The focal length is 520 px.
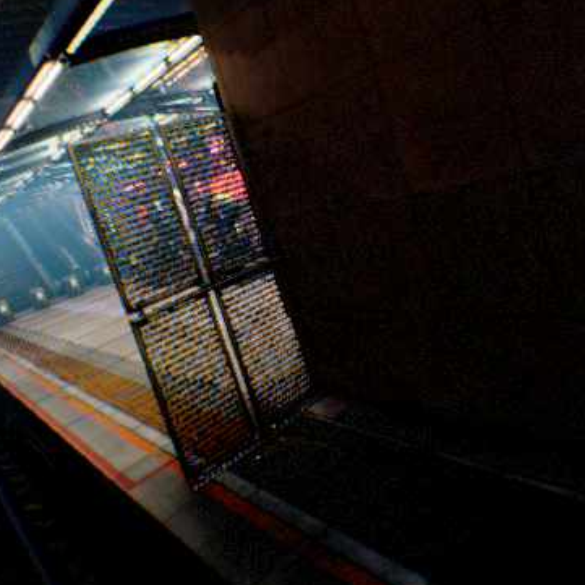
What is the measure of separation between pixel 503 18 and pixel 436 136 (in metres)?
1.35

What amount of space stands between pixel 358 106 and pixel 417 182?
118 cm

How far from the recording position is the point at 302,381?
31.8ft

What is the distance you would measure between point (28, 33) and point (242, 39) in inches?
1104

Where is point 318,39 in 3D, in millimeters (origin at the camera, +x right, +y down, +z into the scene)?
(325, -3123, 5993)

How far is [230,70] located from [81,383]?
995 cm

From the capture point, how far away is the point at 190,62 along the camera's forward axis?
3891 centimetres

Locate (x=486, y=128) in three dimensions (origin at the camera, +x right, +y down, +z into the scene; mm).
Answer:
(1922, -1620, 4805)

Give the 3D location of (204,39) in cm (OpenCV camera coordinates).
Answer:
(-137, -399, 777)

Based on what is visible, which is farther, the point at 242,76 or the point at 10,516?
the point at 10,516

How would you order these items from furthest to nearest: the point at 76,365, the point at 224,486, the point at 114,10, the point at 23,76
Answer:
the point at 23,76, the point at 114,10, the point at 76,365, the point at 224,486

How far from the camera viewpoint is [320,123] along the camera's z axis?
6561mm

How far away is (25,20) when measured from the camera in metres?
26.9

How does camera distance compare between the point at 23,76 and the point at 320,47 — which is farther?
the point at 23,76

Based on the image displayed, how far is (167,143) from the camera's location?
738 centimetres

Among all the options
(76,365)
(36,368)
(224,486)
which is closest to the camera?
(224,486)

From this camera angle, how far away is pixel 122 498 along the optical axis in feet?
28.5

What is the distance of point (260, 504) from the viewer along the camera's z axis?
6.73 meters

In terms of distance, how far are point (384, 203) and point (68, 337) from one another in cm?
1807

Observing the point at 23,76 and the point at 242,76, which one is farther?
the point at 23,76

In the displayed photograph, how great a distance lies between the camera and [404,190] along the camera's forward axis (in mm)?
5931

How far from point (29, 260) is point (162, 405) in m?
38.0

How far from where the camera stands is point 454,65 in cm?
478
